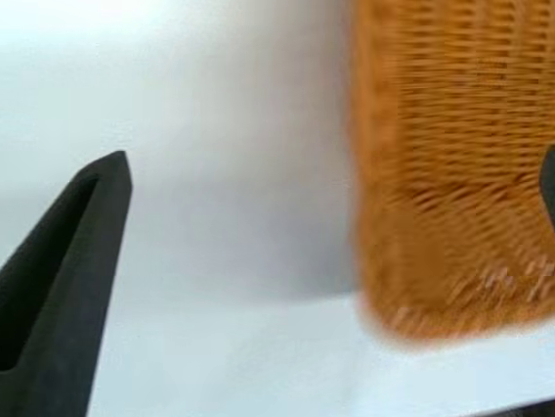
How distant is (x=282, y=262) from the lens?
0.333 meters

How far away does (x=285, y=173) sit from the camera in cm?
31.8

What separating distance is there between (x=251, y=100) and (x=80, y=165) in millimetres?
85

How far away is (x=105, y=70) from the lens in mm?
280

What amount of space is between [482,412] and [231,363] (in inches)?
6.91

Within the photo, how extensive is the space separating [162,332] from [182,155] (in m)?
0.093

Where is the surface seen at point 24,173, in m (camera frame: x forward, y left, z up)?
(0.284, 0.112, 0.016)

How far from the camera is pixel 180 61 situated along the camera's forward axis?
28.7 centimetres

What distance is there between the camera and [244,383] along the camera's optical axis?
348 mm

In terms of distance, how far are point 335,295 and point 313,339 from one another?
28 mm

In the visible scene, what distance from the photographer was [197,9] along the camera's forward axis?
0.927ft

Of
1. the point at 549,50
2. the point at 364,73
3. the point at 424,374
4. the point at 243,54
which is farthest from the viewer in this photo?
the point at 424,374

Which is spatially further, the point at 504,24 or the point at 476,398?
the point at 476,398

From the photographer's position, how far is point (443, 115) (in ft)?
1.047

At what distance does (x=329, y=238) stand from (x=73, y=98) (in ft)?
0.477

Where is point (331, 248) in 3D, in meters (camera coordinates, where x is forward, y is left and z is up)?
(0.338, -0.029, -0.021)

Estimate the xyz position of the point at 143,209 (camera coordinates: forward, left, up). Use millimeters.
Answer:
(303, 64, -1)

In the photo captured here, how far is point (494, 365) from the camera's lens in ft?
1.294

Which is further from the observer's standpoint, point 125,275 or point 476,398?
point 476,398

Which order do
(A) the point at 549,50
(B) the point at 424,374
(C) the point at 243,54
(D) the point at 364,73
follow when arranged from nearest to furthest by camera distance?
(D) the point at 364,73 → (C) the point at 243,54 → (A) the point at 549,50 → (B) the point at 424,374

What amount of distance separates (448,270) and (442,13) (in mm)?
125

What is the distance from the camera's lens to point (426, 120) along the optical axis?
0.318 m

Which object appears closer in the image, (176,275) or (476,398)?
(176,275)
